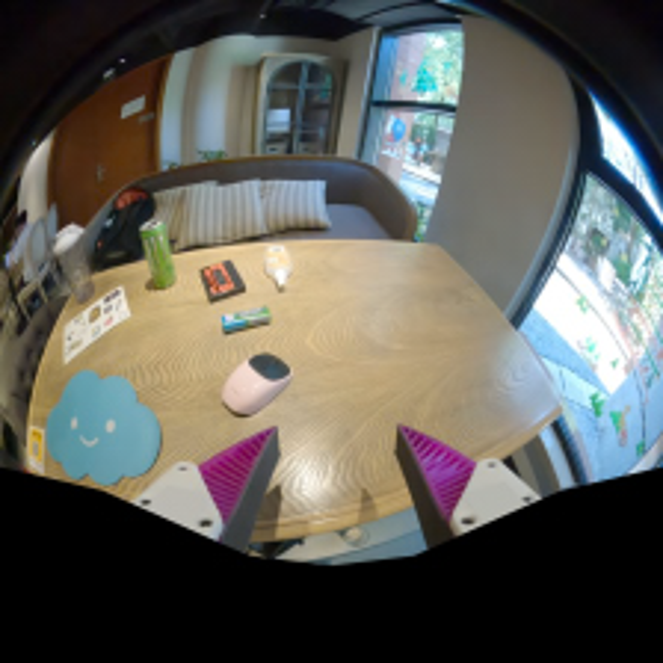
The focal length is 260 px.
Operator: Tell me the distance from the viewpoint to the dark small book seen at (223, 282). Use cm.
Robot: 48.7 centimetres
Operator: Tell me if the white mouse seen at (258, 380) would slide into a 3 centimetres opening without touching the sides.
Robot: no
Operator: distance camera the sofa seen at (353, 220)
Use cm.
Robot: 126.5 centimetres
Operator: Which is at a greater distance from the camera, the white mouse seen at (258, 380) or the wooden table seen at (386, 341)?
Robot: the wooden table
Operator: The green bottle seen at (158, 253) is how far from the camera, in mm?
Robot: 421 millimetres
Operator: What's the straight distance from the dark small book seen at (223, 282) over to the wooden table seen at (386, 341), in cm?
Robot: 33.7 centimetres
